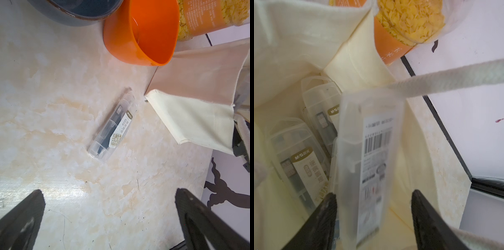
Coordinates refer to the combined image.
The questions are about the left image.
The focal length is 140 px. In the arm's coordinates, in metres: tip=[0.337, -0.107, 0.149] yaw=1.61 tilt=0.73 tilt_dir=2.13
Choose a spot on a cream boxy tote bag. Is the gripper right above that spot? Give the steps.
Cream boxy tote bag: pixel (194, 86)
Where the gripper would land: (50, 148)
Offset right in the image ≈ 0.221 m
Offset up in the image ≈ 0.085 m
Image right, in the arm's axes = (cos(yaw), sin(yaw)) = (cos(1.61), sin(1.61)) = (-0.039, 0.999)
Image up, in the arm's axes = (-sin(yaw), cos(yaw)) = (-0.999, -0.039)
Move = offset right × image right + offset up × image up = 0.221 × (-0.039, 0.999) + 0.085 × (-0.999, -0.039) = (-0.094, 0.217) m
Target = tip + move = (0.337, -0.107) + (-0.094, 0.217) = (0.243, 0.110) m
Distance to move = √((-0.094)² + 0.217²) = 0.236 m
Lined up (within 0.02 m)? 0.236 ≥ 0.02, so no
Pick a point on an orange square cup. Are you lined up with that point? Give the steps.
Orange square cup: pixel (145, 32)
Where the gripper would land: (50, 148)
Offset right in the image ≈ 0.174 m
Offset up in the image ≈ 0.182 m
Image right, in the arm's axes = (cos(yaw), sin(yaw)) = (cos(1.61), sin(1.61)) = (-0.039, 0.999)
Image up, in the arm's axes = (-sin(yaw), cos(yaw)) = (-0.999, -0.039)
Move = offset right × image right + offset up × image up = 0.174 × (-0.039, 0.999) + 0.182 × (-0.999, -0.039) = (-0.189, 0.167) m
Target = tip + move = (0.337, -0.107) + (-0.189, 0.167) = (0.148, 0.060) m
Distance to move = √((-0.189)² + 0.167²) = 0.252 m
Lined up (within 0.02 m)? 0.252 ≥ 0.02, so no
